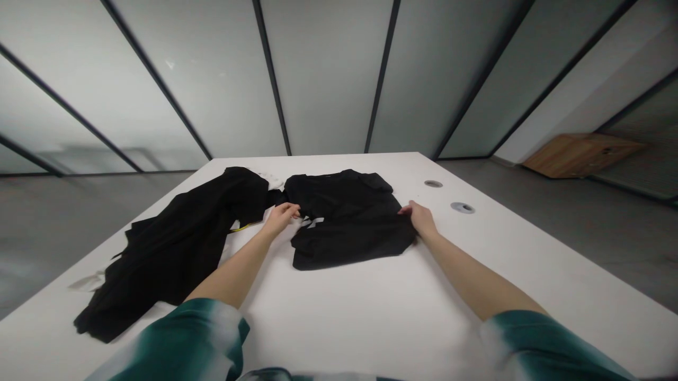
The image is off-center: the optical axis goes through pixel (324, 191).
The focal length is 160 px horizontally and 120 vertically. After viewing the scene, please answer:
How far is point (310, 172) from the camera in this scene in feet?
2.547

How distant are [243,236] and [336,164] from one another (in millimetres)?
586

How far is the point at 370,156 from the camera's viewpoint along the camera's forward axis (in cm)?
93.6

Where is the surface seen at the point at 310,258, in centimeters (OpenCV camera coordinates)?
(-3.1, 19.9, 36.7)

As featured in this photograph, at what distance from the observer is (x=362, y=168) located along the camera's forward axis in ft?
2.546

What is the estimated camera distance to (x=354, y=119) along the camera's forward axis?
1847 mm

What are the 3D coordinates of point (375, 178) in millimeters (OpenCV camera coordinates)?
(216, -72, 699)

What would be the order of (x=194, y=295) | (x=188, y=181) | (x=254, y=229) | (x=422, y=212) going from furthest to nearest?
(x=188, y=181) > (x=254, y=229) > (x=422, y=212) > (x=194, y=295)

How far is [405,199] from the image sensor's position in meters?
0.590

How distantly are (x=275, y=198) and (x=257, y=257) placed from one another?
0.275 meters

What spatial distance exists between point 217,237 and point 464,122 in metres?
2.755

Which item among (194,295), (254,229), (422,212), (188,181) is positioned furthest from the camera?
(188,181)

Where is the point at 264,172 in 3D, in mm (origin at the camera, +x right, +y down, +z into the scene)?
(-287, -117, 784)

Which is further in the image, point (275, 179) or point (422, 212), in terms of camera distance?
point (275, 179)

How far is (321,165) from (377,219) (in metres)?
0.492

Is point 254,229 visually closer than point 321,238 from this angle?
No

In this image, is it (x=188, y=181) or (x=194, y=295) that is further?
(x=188, y=181)

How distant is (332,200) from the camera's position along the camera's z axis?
558mm

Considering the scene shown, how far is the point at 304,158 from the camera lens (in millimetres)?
952

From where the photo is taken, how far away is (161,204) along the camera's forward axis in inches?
23.53

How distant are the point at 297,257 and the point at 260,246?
9.2cm

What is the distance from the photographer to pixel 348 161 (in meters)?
0.878

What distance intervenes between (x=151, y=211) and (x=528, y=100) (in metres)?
3.661
